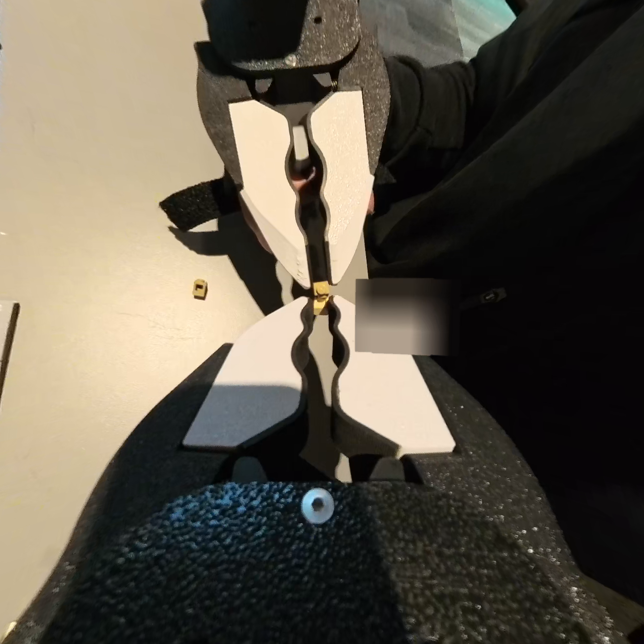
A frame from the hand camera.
Can you tell how far the point at (189, 419) is from the camera?
Options: 0.07 m | 0.13 m
0.07 m
How far from the camera would you say the point at (362, 244) is?
Options: 0.27 m | 0.55 m
0.27 m
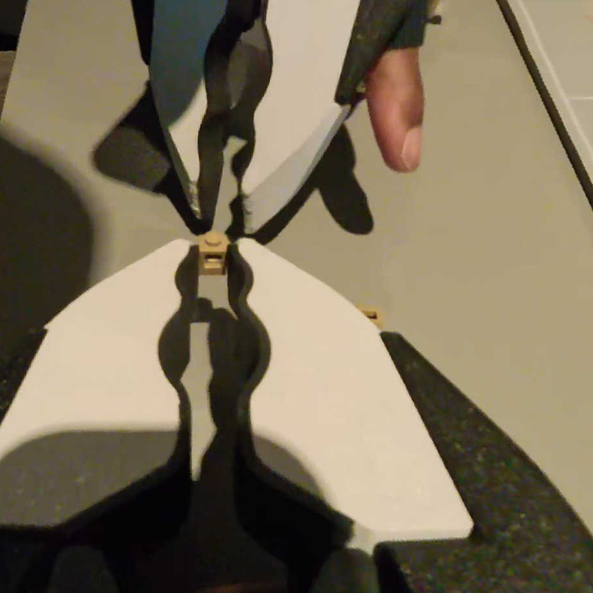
Can you tell how far the point at (382, 110) is from the camera?
Options: 0.66 m | 0.27 m | 0.42 m | 0.17 m
0.17 m
How far from the camera would you say the point at (162, 142) is?
Options: 0.39 m | 0.13 m | 0.23 m
0.23 m
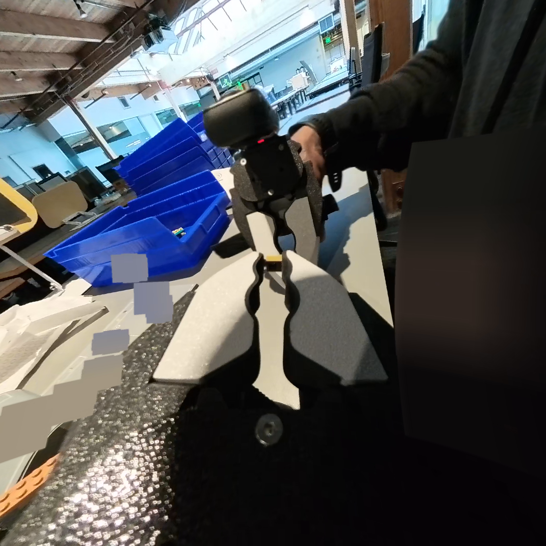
Can you tell how far the point at (344, 186) is from the camera?
Options: 0.42 m | 0.60 m
0.42 m
How far from the camera would you say the point at (194, 264) is?
Options: 0.22 m | 0.71 m | 1.29 m | 0.39 m
0.39 m
